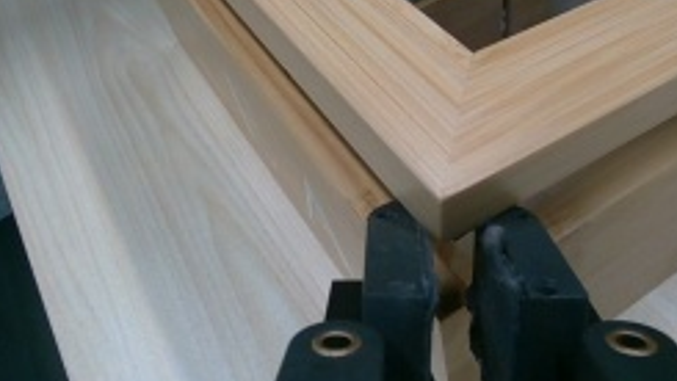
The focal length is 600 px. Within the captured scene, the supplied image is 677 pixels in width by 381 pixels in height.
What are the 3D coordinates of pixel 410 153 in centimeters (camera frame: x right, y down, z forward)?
(1.1, -0.5, 8.7)

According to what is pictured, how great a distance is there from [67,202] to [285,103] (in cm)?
15.2

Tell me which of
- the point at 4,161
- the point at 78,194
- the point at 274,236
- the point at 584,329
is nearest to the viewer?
the point at 584,329

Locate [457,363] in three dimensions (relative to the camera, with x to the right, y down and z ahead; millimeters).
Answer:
(23, 34, 114)

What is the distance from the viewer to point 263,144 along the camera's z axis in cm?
21.5

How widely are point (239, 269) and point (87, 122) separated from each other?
11.7cm

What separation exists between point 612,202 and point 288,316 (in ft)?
0.41

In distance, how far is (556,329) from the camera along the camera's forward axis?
0.07 m

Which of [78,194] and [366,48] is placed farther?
[78,194]

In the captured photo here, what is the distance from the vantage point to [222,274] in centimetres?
21.6

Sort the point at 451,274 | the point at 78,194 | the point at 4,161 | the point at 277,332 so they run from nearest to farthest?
the point at 451,274
the point at 277,332
the point at 78,194
the point at 4,161

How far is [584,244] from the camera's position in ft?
0.36

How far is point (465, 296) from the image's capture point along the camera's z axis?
95 millimetres

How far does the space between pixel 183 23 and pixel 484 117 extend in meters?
0.18

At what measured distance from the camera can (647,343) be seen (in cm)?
6.7

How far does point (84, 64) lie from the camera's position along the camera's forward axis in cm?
30.9

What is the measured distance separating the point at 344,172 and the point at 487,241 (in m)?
0.04

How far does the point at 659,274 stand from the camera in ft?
0.56

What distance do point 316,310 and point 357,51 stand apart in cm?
11.8

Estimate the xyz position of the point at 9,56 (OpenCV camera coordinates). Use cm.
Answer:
(-16.8, -6.9, 32.6)

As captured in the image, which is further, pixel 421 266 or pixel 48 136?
pixel 48 136

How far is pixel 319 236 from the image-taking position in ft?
0.67

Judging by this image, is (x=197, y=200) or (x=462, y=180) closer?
(x=462, y=180)
